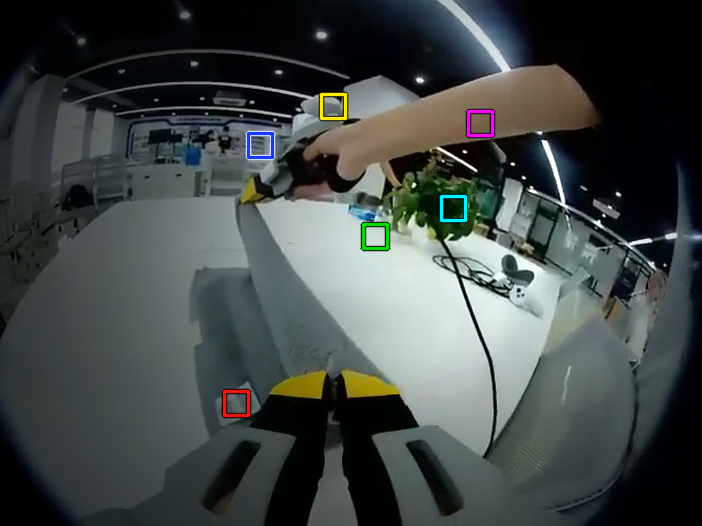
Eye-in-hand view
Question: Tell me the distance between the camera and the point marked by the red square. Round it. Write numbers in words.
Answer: Eighteen centimetres.

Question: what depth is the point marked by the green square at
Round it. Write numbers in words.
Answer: Eighty-five centimetres.

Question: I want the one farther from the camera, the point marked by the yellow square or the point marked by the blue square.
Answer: The point marked by the blue square.

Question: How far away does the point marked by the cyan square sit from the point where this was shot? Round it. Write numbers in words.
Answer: Seventy-two centimetres.

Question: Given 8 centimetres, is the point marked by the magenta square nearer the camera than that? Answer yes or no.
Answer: No.

